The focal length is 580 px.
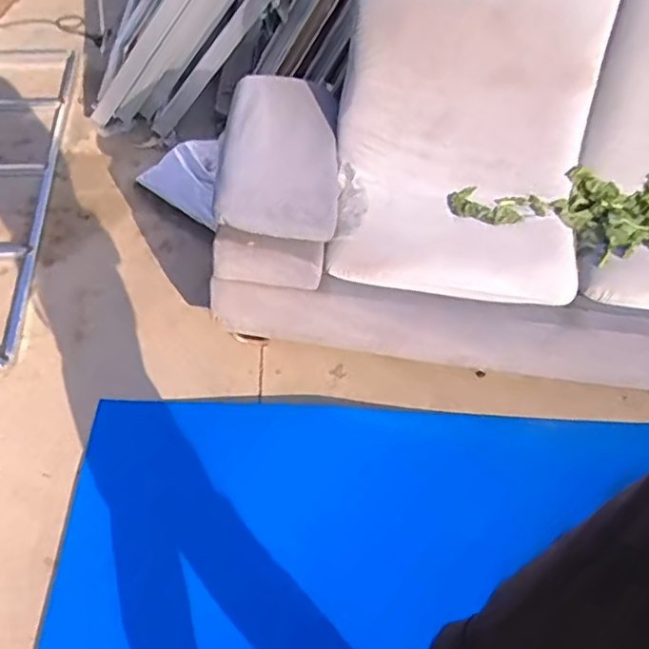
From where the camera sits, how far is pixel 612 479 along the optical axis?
5.583 feet

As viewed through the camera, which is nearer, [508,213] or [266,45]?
[508,213]

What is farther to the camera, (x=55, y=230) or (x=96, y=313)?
(x=55, y=230)

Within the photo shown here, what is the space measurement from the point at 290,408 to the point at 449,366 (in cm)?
49.7

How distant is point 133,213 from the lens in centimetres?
236.1

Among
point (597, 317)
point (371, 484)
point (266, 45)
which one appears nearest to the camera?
point (597, 317)

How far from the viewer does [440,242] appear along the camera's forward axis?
171.0cm

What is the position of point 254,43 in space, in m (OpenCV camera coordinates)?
(-0.322, -1.211, 2.720)

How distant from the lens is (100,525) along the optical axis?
1.406 m

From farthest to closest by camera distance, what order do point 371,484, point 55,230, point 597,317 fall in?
point 55,230 → point 371,484 → point 597,317

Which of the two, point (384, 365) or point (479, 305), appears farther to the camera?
point (384, 365)

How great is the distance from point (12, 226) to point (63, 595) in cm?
151.1

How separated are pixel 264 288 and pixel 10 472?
877mm

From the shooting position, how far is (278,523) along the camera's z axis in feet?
5.622

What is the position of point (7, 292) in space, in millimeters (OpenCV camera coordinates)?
(-1085, -110, 1903)

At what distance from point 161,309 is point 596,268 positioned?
1.273 m

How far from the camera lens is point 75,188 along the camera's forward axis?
2373 mm

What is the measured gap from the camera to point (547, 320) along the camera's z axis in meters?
1.641

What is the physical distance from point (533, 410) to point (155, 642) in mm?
1287

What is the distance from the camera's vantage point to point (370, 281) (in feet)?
5.455

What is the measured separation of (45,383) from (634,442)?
67.49 inches

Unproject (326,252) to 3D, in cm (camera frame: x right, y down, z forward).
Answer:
(0.0, -19.5, 168.9)

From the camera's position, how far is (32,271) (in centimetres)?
202.8
